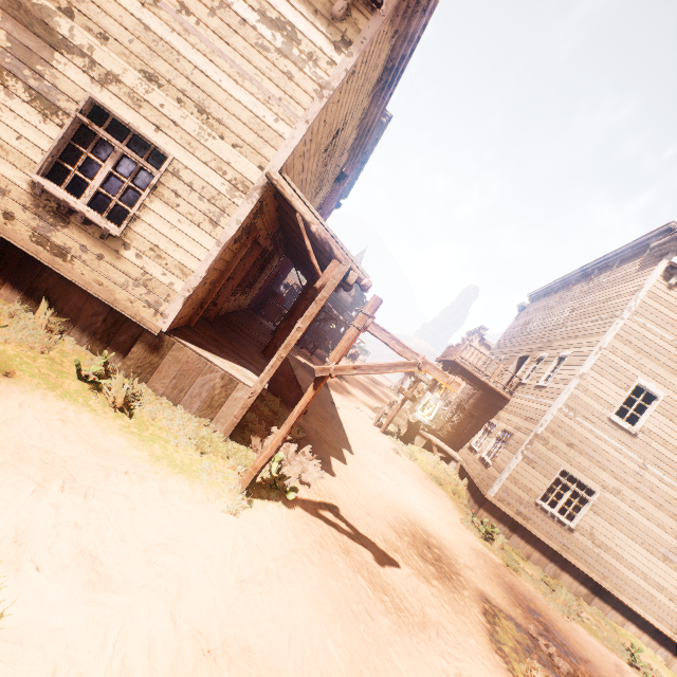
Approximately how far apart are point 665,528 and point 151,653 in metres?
15.5

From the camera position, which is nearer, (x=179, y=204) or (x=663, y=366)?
(x=179, y=204)

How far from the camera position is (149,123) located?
513 cm

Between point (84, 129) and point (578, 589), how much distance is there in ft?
58.9

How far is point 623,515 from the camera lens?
11359 mm

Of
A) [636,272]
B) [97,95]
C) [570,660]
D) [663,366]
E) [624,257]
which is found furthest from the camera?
[624,257]

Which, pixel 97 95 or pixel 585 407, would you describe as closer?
pixel 97 95

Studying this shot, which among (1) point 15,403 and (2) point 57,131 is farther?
(2) point 57,131

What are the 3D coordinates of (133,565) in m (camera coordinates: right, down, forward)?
(-1.77, 1.97, 2.93)

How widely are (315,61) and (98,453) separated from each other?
20.6ft

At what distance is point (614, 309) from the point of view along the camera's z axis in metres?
12.7

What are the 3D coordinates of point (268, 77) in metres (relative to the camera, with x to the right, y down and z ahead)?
(-1.09, -4.05, 5.25)

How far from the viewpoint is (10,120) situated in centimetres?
488

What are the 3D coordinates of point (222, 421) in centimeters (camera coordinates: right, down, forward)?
(-200, 143, 584)

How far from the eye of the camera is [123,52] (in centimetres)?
497

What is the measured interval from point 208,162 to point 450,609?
8.24 m

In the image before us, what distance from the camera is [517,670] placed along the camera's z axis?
17.5 feet

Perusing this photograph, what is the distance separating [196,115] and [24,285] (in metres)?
3.75

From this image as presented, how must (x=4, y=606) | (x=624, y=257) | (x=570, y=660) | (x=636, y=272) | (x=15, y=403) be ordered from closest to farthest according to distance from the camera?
(x=4, y=606) → (x=15, y=403) → (x=570, y=660) → (x=636, y=272) → (x=624, y=257)

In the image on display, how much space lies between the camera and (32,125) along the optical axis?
493 cm

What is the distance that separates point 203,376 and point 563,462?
12.3 metres

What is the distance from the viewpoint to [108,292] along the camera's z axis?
531 centimetres

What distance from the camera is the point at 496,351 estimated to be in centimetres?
2383
